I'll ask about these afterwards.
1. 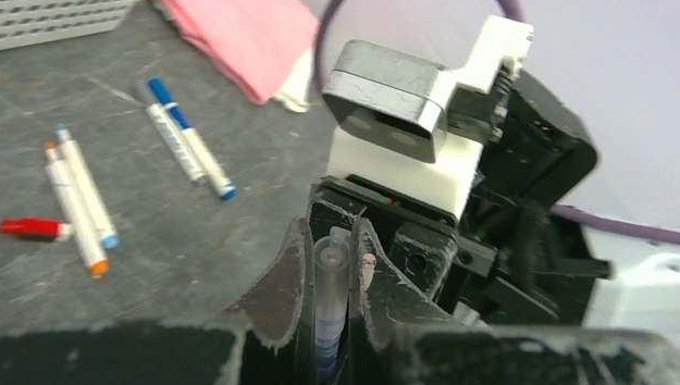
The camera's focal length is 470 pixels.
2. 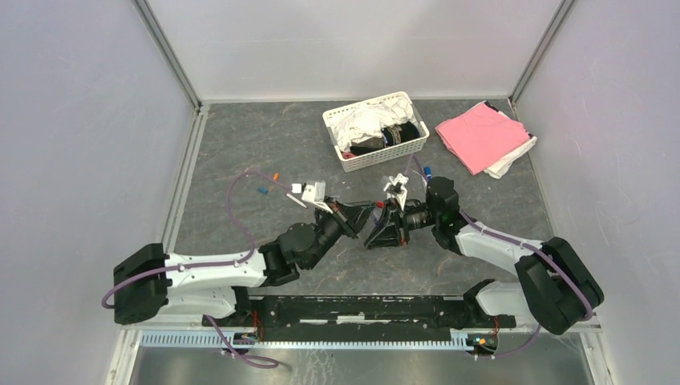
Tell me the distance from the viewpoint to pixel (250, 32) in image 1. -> 604 mm, roughly.
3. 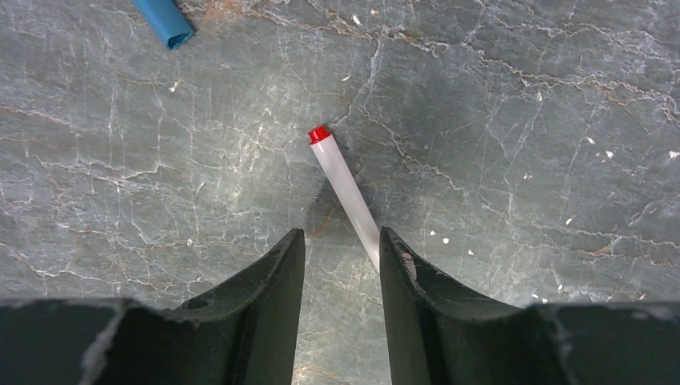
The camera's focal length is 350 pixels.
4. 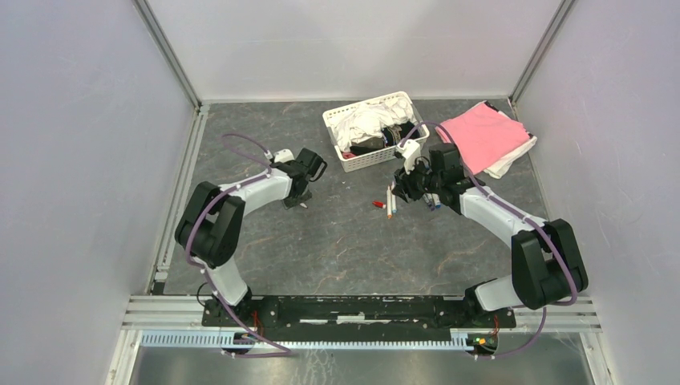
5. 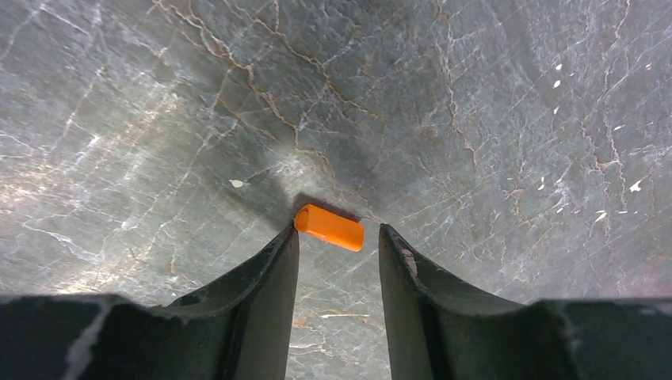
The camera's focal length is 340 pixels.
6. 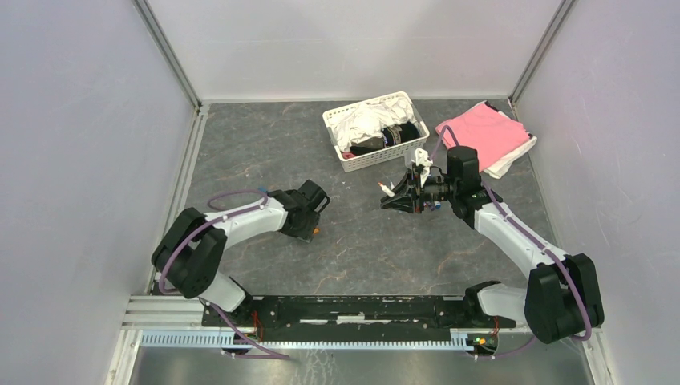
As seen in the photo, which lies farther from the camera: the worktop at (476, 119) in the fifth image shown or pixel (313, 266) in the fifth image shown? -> Pixel (313, 266) in the fifth image shown is deeper.
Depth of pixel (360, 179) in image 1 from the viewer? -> Pixel (360, 179) in image 1 sits about 198 mm away.
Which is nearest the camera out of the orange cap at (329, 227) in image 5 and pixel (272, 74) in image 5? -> The closer one is pixel (272, 74) in image 5.
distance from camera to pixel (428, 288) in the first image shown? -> Around 172 mm.
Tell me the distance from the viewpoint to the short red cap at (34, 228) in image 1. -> The camera is 314 mm from the short red cap at (34, 228) in image 1.
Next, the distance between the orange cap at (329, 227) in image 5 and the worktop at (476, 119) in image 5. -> Somewhere around 75 mm.
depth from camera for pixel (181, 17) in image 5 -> Its depth is about 89 mm.
